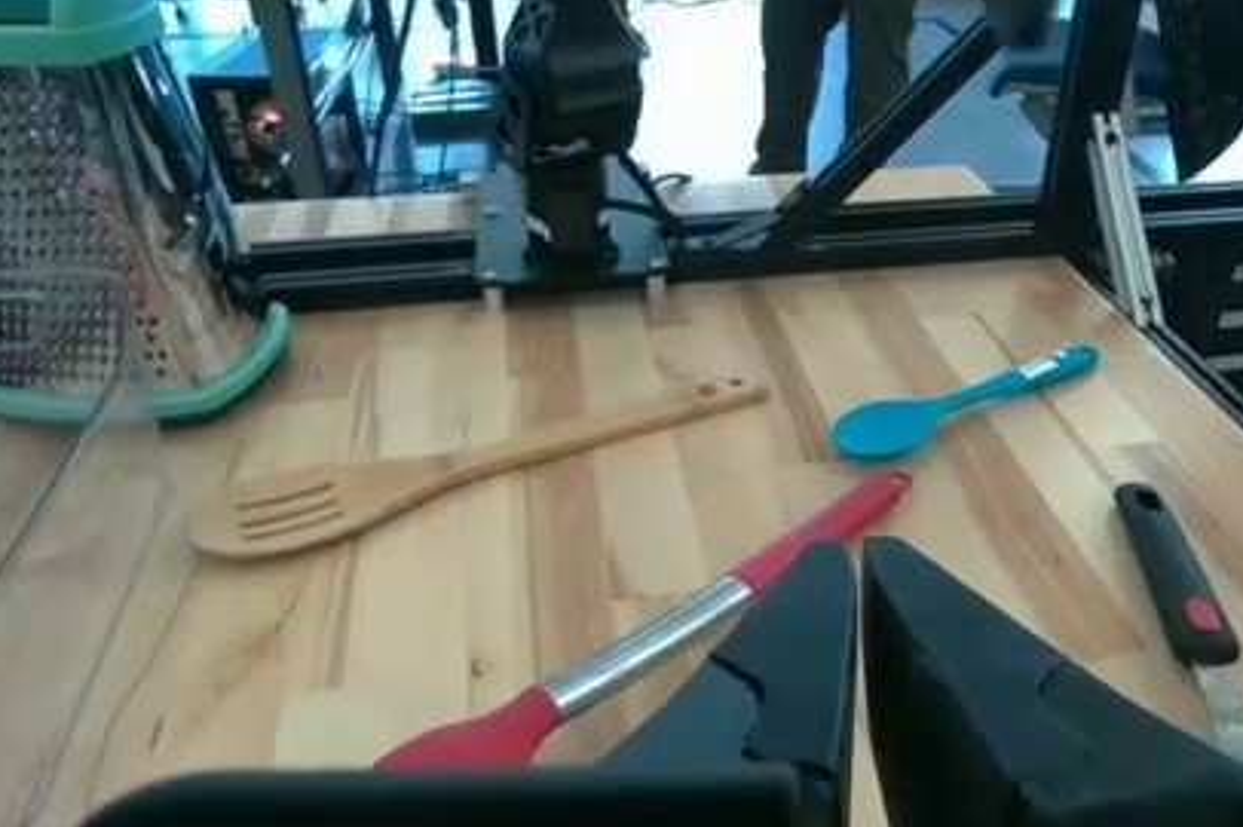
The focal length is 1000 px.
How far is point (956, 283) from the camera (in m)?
0.70
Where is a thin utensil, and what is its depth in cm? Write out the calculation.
Pixel: (280, 513)
Edges: (191, 536), (768, 392)
Apparent size = sqrt((768 - 191)^2 + (536 - 392)^2) = 595 px
Physical size: about 30.0 cm
Distance = focal length * physical size / apparent size = 1000 * 30.0 / 595 = 50.4 cm
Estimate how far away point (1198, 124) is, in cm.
206.6
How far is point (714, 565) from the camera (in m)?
0.46
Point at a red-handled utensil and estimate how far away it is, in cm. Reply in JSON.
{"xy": [497, 739], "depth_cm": 32.9}
